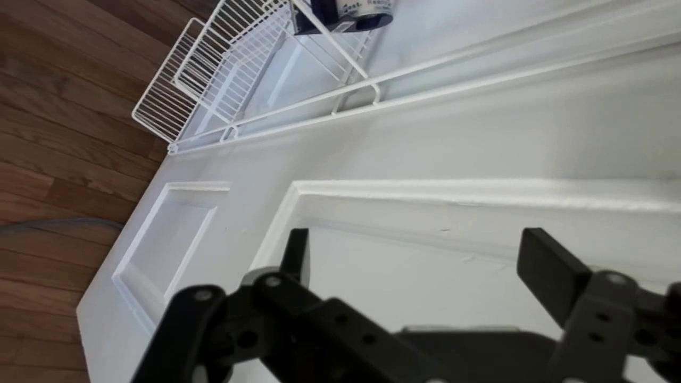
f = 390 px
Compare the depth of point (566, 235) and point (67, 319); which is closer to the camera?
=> Point (566, 235).
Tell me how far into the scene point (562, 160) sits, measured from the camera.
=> 0.212 m.
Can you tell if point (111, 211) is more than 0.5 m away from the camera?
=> Yep.
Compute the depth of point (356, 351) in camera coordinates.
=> 0.080 m.
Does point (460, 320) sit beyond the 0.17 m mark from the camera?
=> Yep.
